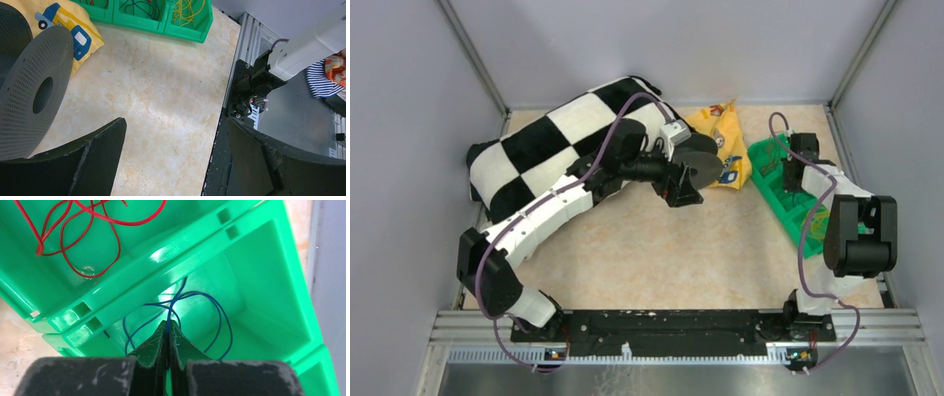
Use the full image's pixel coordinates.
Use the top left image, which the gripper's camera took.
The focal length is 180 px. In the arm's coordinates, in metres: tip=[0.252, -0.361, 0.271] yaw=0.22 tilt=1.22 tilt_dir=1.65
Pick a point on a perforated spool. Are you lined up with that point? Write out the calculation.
Perforated spool: pixel (28, 102)
Spot straight below the gripper: (132, 142)
Error right in the image: about -0.144 m
Error up in the image: about 0.030 m
Image right, in the arm's axes = (cos(yaw), sin(yaw)) = (cos(0.22), sin(0.22)) = (0.976, 0.218)
Image up, in the arm's axes = (-sin(yaw), cos(yaw)) = (-0.218, 0.976)
Move = error right * image right + error up * image up = -0.144 * (0.976, 0.218) + 0.030 * (-0.218, 0.976) = (-0.147, -0.002) m
Target = tip + move = (0.252, -0.361) + (-0.147, -0.002) = (0.105, -0.363) m
Length of the move = sqrt((-0.147)^2 + (-0.002)^2) = 0.147 m
Lined up (within 0.02 m)? 0.147 >= 0.02, so no
